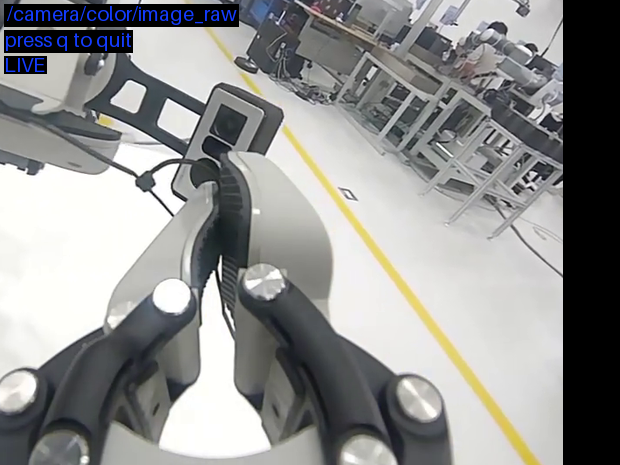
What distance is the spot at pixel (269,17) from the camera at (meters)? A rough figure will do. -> Approx. 4.4 m
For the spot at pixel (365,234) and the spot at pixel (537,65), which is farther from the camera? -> The spot at pixel (537,65)
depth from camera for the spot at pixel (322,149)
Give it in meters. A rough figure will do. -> Approx. 3.6 m
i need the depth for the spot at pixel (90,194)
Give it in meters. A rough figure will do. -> Approx. 0.6 m
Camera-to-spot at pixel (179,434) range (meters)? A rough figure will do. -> Approx. 0.4 m
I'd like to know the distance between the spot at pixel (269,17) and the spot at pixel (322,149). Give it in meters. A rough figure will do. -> Approx. 1.9 m
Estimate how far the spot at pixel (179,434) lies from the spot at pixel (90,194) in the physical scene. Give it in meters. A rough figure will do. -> Approx. 0.4 m
